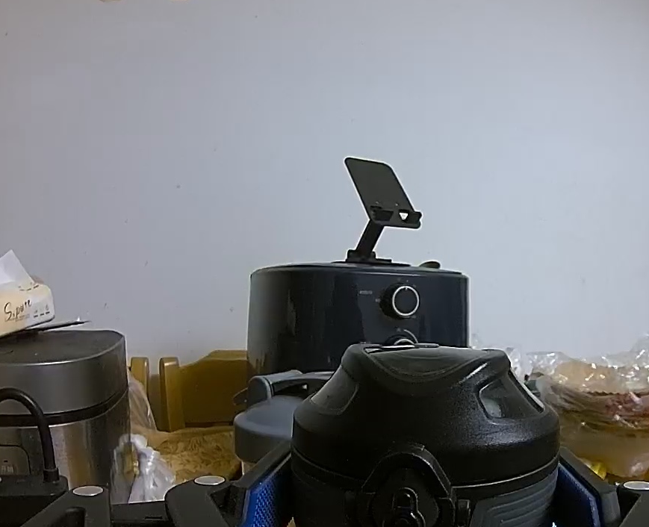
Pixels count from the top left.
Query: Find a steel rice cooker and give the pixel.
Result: (8, 422)
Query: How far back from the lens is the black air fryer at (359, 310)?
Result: 23.0 inches
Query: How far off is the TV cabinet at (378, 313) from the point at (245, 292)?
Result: TV cabinet not found
